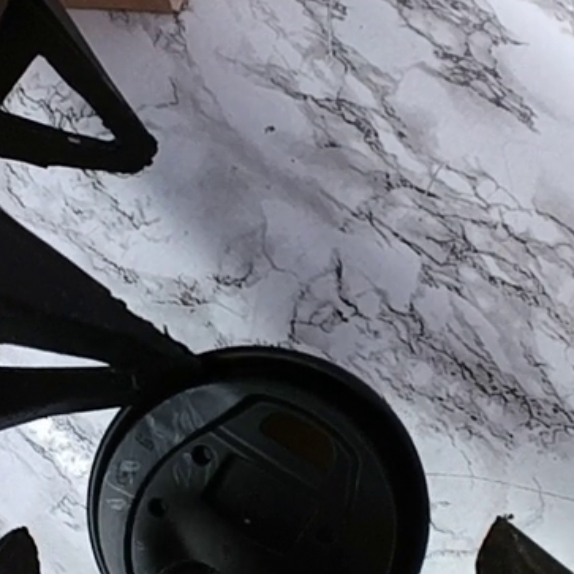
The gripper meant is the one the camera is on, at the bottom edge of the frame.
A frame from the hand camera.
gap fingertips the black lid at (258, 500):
0.023 m
